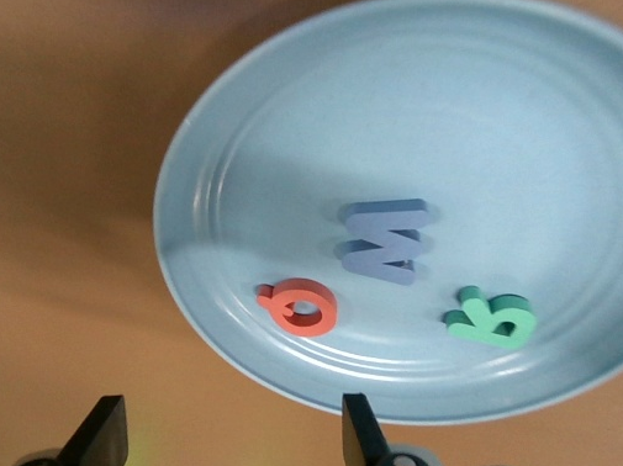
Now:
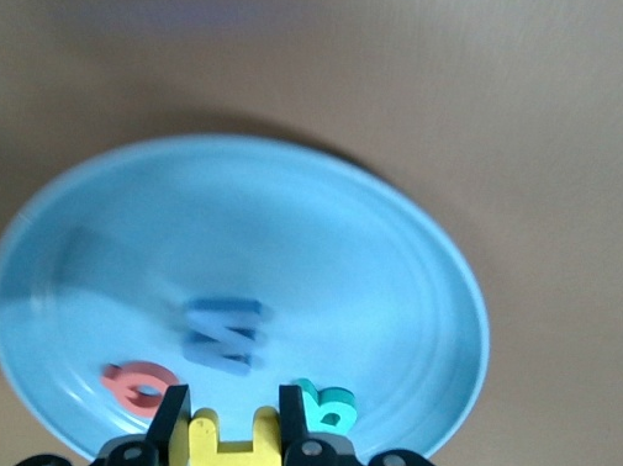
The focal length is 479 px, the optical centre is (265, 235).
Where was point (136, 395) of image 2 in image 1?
[292, 313]
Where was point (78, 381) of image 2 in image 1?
[236, 302]
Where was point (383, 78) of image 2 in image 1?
out of view
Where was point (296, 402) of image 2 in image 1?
on the gripper
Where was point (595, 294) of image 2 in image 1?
out of view
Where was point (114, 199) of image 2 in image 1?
[269, 96]
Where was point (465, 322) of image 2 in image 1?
out of view
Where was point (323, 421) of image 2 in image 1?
[496, 331]
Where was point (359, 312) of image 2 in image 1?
[541, 202]
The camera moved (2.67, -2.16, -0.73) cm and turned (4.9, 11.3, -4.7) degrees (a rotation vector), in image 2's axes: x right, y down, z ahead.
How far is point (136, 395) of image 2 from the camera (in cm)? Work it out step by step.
Match in image 1: (292, 313)
Lens distortion: small
With the camera's turn undone = (292, 313) rotated by (-4.9, -11.3, 4.7) degrees = (188, 355)
Shift in x = 188 - 136 = 52 px
Pixels from centre = 188 - 265 = -77 px
Depth = (focal length × move right - pixels from centre × move ahead) / shift = (479 × 2.67 - (-77) × (-0.73)) / 52 = (1278.93 - 56.21) / 52 = 1222.72 / 52 = 23.5 cm
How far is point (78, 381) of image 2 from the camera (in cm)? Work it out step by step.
Match in image 1: (236, 302)
Lens distortion: small
With the camera's turn undone = (236, 302) rotated by (-4.9, -11.3, 4.7) degrees = (130, 341)
Shift in x = 130 - 78 = 52 px
Pixels from centre = 130 - 265 = -135 px
Depth = (focal length × move right - pixels from centre × move ahead) / shift = (479 × 2.67 - (-135) × (-0.73)) / 52 = (1278.93 - 98.55) / 52 = 1180.38 / 52 = 22.7 cm
